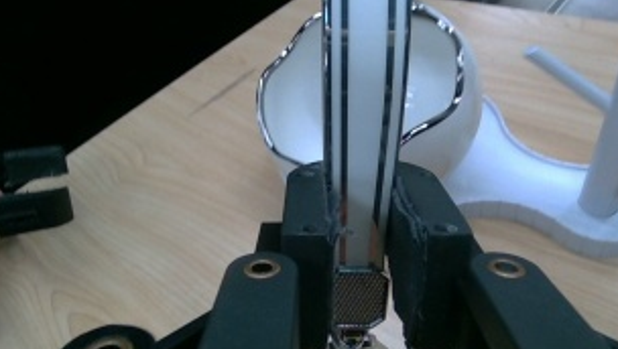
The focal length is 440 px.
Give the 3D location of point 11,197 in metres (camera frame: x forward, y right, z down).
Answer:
(0.258, -0.171, 0.013)

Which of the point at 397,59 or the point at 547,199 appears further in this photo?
the point at 547,199

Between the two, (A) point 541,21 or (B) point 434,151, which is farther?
(A) point 541,21

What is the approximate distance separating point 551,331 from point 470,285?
0.61 inches

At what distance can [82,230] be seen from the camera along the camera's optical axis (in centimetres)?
35.1

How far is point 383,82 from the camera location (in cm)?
7.8

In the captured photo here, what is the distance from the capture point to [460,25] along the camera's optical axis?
0.444m

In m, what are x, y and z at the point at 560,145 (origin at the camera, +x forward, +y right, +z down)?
(0.305, 0.177, -0.021)

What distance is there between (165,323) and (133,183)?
0.149m

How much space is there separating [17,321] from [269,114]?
220mm

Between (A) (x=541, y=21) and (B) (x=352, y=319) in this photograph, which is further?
(A) (x=541, y=21)

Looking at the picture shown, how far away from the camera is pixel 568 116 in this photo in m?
0.322

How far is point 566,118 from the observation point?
321mm

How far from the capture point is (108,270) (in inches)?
12.43

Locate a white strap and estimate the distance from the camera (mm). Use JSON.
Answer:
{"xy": [364, 86], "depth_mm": 79}

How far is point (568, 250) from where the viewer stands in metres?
0.249

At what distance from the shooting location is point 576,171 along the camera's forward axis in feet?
0.887

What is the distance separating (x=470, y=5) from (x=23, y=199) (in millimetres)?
444
